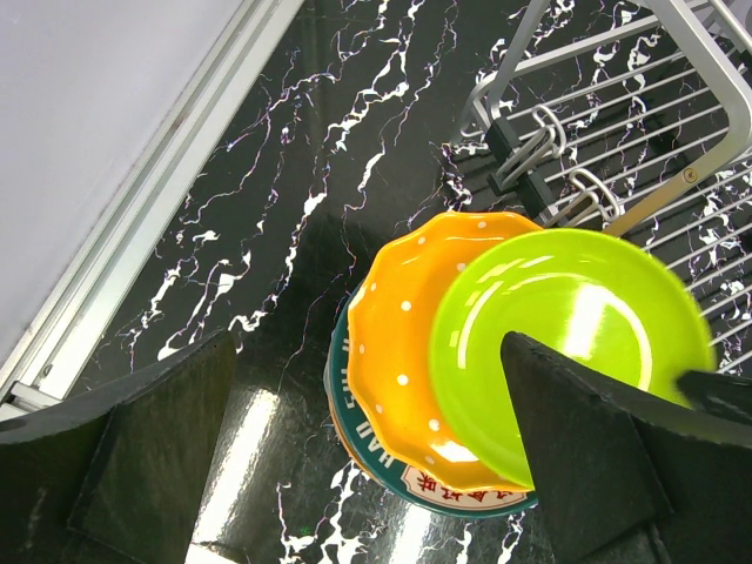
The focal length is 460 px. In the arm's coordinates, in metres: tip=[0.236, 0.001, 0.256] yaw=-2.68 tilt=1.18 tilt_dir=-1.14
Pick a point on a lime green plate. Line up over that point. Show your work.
Lime green plate: at (589, 294)
Spot straight below the gripper: (353, 390)
Offset right in the picture ≈ 0.139 m
Offset up in the picture ≈ 0.055 m
Picture right, in the arm's axes = (cos(yaw), sin(yaw)) = (cos(-2.68), sin(-2.68)) = (-0.895, -0.445)
Picture up, in the arm's axes = (-sin(yaw), cos(yaw)) = (0.445, -0.895)
Move = offset right × picture right + offset up × picture up = 0.139 × (-0.895, -0.445) + 0.055 × (0.445, -0.895) = (-0.100, -0.111) m
Goal = tip + move = (0.236, 0.001) + (-0.100, -0.111) = (0.136, -0.110) m
Distance to move = √((-0.100)² + (-0.111)²) = 0.149 m
Lined up already (within 0.02 m)? 0.149 ≥ 0.02, so no
